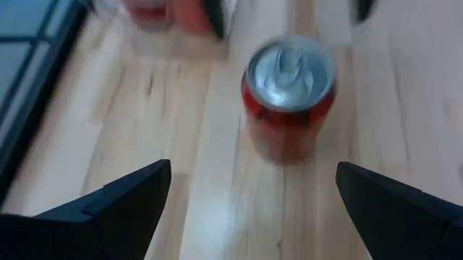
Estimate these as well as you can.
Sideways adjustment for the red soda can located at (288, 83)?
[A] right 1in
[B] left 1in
A
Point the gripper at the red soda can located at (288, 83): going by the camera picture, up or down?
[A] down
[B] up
B
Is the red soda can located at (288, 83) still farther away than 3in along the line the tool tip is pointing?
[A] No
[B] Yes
A
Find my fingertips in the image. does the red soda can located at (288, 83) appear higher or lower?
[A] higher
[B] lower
A
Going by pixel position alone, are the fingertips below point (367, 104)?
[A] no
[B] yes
B
